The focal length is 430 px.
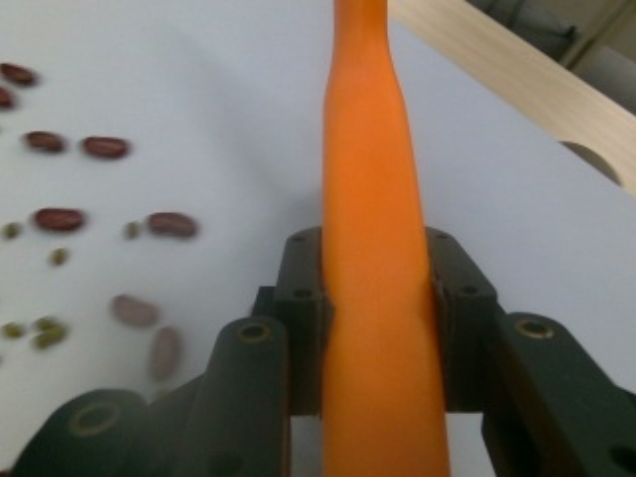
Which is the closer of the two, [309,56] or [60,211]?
[60,211]

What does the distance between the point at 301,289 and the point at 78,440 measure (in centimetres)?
4.0

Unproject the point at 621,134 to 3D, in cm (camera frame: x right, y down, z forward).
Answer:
(19.1, -6.6, 26.6)

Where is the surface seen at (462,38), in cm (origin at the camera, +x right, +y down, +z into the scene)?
(9.6, -13.3, 28.4)

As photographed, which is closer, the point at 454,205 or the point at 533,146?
the point at 454,205

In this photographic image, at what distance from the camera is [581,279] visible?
0.178 m

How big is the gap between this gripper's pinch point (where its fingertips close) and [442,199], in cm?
8.8

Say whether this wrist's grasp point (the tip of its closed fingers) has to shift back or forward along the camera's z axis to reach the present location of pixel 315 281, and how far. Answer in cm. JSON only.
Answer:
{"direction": "back", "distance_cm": 3.1}

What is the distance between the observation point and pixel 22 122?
0.168 meters

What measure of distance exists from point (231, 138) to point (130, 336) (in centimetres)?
8.9

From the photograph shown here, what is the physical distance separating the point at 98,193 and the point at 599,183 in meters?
0.225

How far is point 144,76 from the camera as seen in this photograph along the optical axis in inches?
7.49

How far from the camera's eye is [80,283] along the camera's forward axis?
141mm

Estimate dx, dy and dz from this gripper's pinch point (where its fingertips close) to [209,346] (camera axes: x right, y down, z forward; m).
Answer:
(-0.046, 0.028, 0.026)

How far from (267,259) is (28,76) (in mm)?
124

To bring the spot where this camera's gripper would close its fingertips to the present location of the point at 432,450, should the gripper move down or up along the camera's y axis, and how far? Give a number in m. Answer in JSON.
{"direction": "down", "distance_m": 0.027}

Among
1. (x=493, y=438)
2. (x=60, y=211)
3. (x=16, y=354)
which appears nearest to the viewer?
(x=493, y=438)

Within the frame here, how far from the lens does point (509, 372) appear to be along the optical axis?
63 millimetres

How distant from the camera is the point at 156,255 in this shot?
0.494 ft

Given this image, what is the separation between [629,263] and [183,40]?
0.228 meters

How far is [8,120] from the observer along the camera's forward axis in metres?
0.167

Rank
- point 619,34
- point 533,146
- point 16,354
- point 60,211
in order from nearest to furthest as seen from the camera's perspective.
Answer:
1. point 16,354
2. point 60,211
3. point 533,146
4. point 619,34

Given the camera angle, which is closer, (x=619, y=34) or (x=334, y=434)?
(x=334, y=434)

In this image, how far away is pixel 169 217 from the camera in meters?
0.155

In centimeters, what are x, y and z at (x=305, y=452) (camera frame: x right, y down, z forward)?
(-0.3, 5.8, 11.8)

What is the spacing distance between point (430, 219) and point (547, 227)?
56 mm

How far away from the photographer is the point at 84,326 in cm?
13.5
